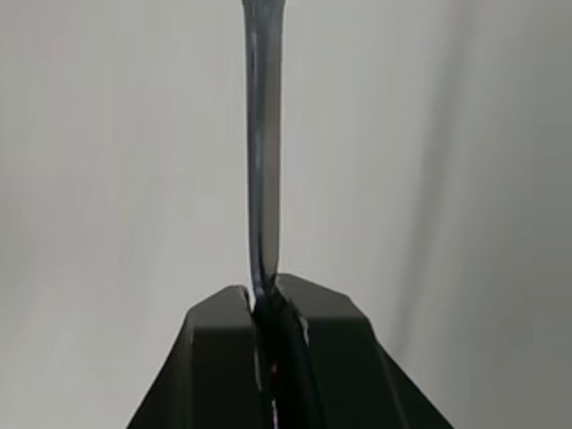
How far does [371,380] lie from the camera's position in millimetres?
71

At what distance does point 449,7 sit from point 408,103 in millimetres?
36

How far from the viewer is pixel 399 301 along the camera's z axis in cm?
22.5

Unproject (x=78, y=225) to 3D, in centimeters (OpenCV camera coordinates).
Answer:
(-7.7, 0.4, 25.0)

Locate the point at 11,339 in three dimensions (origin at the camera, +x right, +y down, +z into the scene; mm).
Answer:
(-102, 46, 244)

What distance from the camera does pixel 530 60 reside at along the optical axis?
0.238m

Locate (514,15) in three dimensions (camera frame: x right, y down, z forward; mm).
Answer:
(74, -65, 243)

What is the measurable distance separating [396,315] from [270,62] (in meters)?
0.142

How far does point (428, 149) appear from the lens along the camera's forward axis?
23.6 centimetres

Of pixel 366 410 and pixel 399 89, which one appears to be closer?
pixel 366 410

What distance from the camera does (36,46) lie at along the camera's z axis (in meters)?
0.268

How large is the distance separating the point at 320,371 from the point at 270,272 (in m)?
0.031

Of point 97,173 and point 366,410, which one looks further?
point 97,173

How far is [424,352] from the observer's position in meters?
0.221

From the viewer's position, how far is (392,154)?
0.237 metres

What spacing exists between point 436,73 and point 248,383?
7.54 inches

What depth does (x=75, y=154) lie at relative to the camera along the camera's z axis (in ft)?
0.840

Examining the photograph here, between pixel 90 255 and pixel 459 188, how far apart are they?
12.9cm

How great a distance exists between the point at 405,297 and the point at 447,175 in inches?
1.65

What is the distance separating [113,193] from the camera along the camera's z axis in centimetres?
25.0
